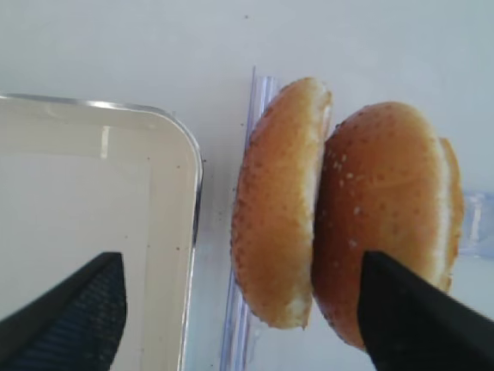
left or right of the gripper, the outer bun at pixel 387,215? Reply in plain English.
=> Going by the photo, right.
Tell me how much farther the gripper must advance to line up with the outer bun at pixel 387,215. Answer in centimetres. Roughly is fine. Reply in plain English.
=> That'd be 1 centimeter.
